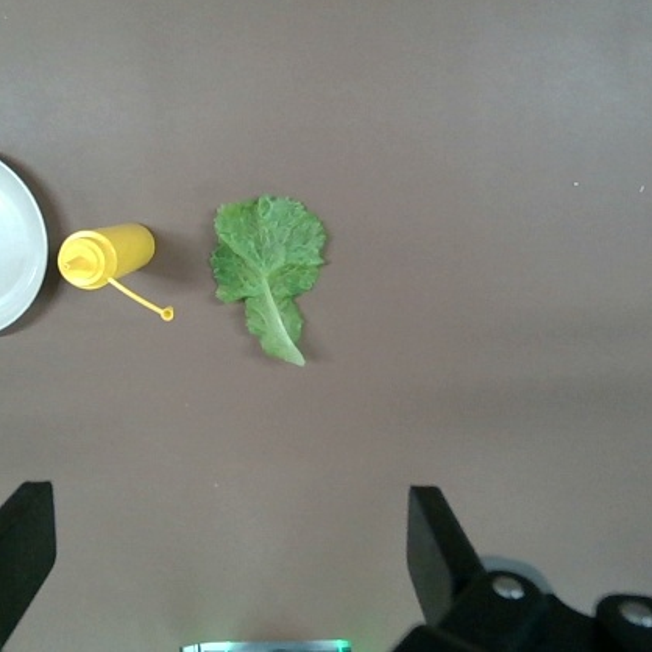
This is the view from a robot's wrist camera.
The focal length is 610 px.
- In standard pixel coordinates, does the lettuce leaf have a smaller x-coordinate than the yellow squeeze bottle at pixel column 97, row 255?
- no
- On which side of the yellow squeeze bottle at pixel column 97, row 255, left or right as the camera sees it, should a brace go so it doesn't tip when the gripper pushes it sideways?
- left
